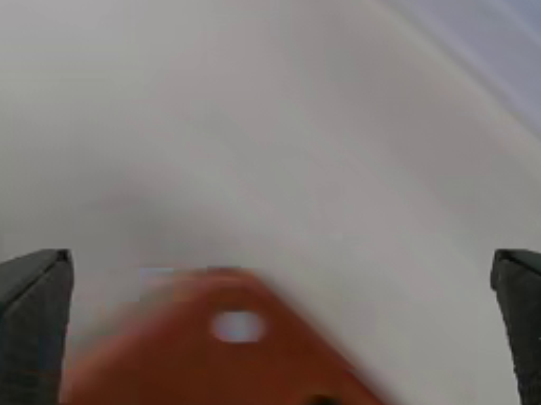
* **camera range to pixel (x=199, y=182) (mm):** 168
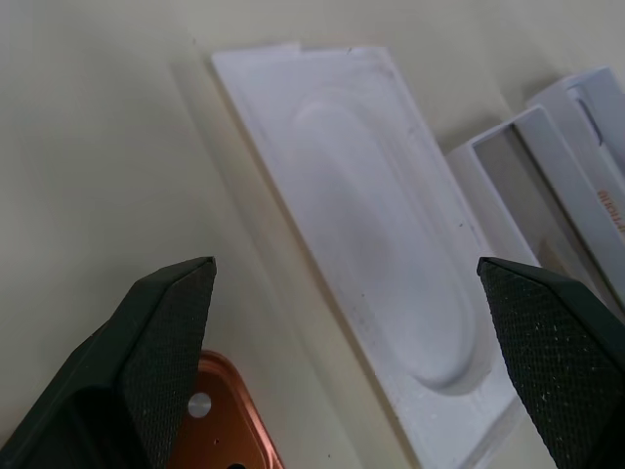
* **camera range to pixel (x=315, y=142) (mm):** 160
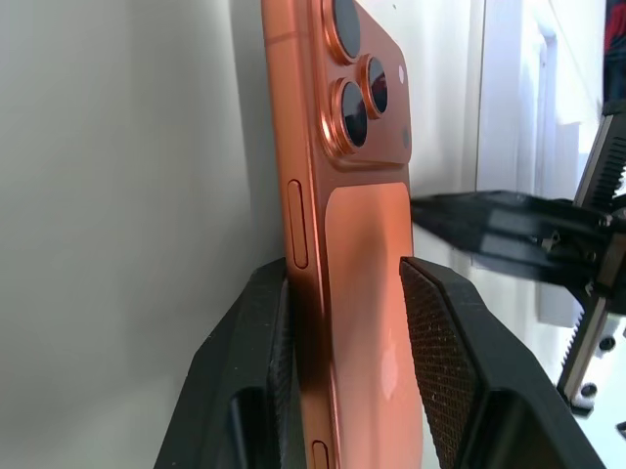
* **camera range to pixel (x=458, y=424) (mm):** 63
